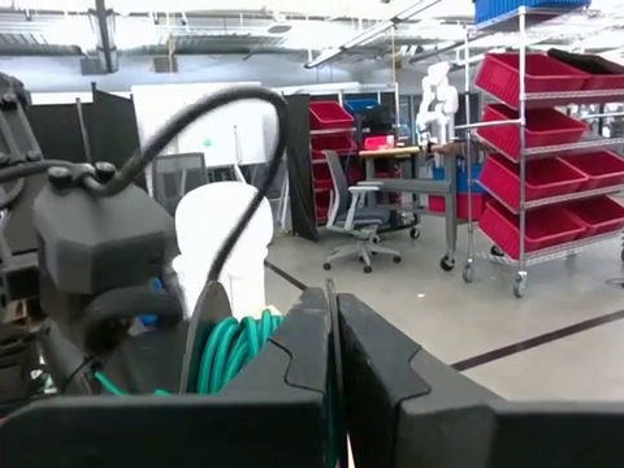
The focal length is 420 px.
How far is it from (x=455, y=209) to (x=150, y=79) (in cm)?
405.5

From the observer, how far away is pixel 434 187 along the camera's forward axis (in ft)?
11.25

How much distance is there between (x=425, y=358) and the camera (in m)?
0.07

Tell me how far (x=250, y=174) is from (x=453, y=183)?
245.4cm

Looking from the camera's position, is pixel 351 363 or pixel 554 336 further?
pixel 554 336

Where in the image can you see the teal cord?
(245, 341)

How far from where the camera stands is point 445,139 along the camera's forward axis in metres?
3.29

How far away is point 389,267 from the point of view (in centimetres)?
359.4

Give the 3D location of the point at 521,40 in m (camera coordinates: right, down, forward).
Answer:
(1.269, -1.170, 2.597)

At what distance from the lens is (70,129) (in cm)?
372.1

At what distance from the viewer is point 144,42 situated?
4879 millimetres

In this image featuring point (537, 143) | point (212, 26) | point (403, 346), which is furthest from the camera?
point (212, 26)

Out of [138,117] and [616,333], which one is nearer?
[616,333]

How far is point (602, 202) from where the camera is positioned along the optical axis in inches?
123.93

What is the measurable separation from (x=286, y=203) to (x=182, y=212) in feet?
10.69

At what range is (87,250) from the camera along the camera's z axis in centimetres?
18.9

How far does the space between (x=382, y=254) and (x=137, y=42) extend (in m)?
3.76

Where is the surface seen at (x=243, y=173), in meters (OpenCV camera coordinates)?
(-0.806, -0.708, 4.907)
